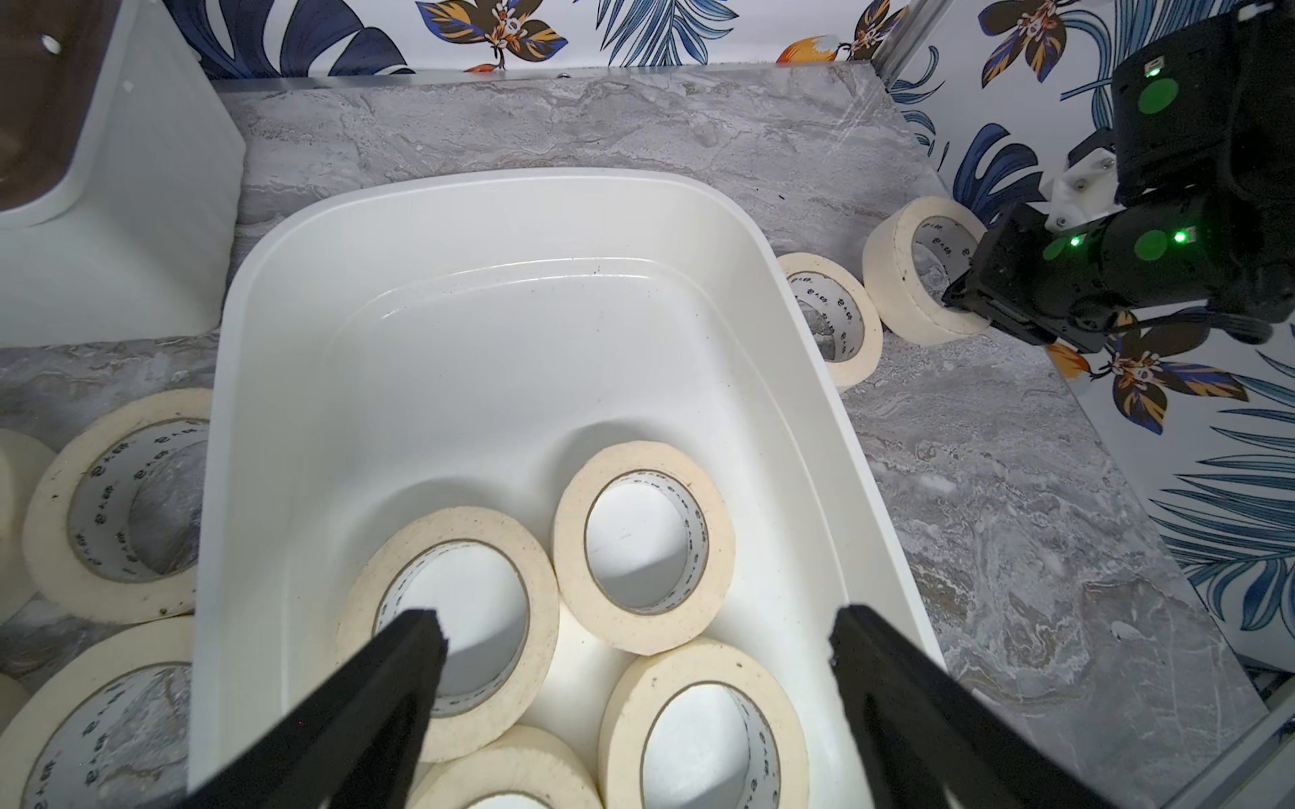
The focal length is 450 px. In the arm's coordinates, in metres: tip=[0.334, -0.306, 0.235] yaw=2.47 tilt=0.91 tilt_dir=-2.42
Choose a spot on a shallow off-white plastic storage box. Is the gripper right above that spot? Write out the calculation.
Shallow off-white plastic storage box: pixel (452, 344)
Where the gripper would land: (565, 610)
Gap right in the picture ≈ -0.091 m
Gap up in the picture ≈ 0.166 m
Picture right, in the arm's axes = (cos(yaw), sin(yaw)) = (cos(2.47), sin(2.47)) = (-0.783, 0.622)
Picture up, in the arm's axes = (-sin(yaw), cos(yaw)) = (-0.622, -0.783)
Move = gap right × picture right + gap up × picture up = -0.091 × (-0.783, 0.622) + 0.166 × (-0.622, -0.783) = (-0.032, -0.187) m
Target = tip + move = (0.334, -0.306) + (-0.032, -0.187) = (0.302, -0.493) m
Length of the move = √((-0.032)² + (-0.187)²) = 0.190 m
Lined up (within 0.02 m)? 0.190 ≥ 0.02, so no
